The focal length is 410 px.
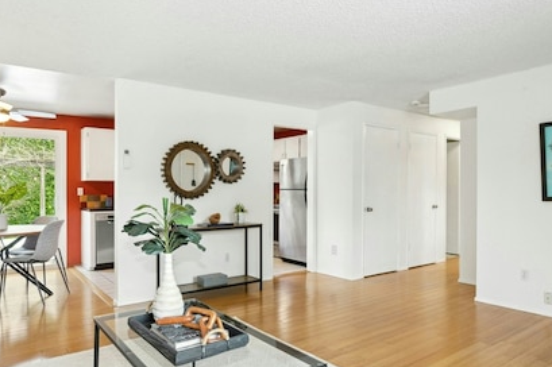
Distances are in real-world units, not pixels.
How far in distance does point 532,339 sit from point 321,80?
2.89 m

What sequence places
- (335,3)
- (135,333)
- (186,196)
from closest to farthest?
(135,333) < (335,3) < (186,196)

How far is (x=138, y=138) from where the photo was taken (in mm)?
4186

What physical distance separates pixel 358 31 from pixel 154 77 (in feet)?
6.98

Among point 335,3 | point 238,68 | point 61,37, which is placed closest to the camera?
point 335,3

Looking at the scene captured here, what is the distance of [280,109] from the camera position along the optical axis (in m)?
5.31

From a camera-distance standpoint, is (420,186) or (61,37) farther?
(420,186)

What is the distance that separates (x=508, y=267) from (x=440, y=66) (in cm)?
205

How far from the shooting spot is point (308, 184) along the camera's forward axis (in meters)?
5.77

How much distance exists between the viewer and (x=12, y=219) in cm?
585

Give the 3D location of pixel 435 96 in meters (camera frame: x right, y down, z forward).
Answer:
(1.79, -0.97, 4.59)

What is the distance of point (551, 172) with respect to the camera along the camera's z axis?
12.0 feet

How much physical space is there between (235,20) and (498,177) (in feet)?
9.83

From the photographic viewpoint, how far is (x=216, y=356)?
1753mm

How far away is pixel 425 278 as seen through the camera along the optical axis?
5.21m

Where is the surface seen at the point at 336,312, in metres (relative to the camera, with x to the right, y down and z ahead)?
(0.57, 1.22, 3.79)

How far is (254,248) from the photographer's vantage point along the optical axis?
510 cm

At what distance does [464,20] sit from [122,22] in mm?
2268

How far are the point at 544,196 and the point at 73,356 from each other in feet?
13.4

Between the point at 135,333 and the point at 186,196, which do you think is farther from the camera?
the point at 186,196

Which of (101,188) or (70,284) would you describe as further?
(101,188)

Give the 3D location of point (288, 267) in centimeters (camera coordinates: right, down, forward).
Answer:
(18, 126, 600)

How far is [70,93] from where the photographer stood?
4.75m
